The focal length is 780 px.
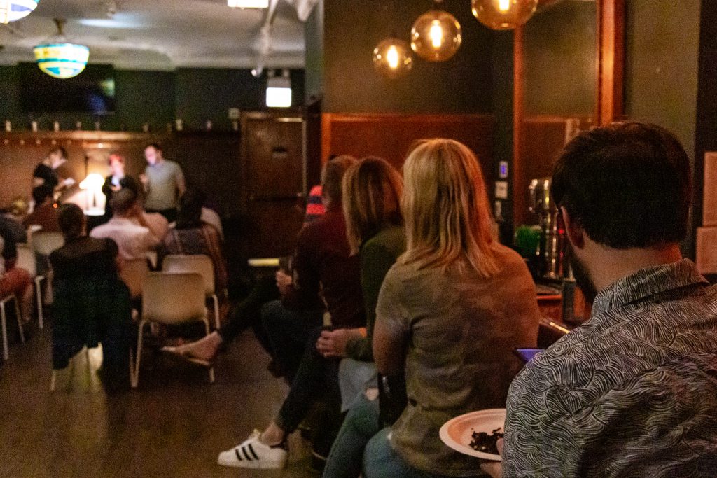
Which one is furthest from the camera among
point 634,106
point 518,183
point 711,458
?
point 518,183

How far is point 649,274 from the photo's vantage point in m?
1.03

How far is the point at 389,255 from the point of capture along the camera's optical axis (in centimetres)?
264

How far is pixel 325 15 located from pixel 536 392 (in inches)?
223

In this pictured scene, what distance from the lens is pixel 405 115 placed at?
648 centimetres

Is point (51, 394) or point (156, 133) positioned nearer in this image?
point (51, 394)

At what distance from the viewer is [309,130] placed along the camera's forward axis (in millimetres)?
7312

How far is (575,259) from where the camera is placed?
1.13 metres

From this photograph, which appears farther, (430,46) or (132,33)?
(132,33)

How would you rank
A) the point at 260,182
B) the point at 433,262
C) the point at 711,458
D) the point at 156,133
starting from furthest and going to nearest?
the point at 156,133, the point at 260,182, the point at 433,262, the point at 711,458

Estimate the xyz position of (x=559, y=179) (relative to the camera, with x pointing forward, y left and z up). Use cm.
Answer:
(110, -29, 8)

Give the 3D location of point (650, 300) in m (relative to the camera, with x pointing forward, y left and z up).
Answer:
(1.03, -0.39, -0.08)

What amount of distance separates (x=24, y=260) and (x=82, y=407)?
2.21 m

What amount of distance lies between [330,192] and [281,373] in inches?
43.7

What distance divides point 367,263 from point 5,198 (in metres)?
10.4

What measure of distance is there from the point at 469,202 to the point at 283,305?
6.24 ft

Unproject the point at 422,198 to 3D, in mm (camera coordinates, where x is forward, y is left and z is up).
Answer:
(2184, -180, 114)

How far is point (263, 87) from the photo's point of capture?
12281 millimetres

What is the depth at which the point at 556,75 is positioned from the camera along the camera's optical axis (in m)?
4.97

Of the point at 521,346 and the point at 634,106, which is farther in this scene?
the point at 634,106

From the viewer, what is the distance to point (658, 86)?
3615 mm

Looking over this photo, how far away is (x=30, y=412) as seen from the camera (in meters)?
4.71

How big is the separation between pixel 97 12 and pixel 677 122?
20.7ft
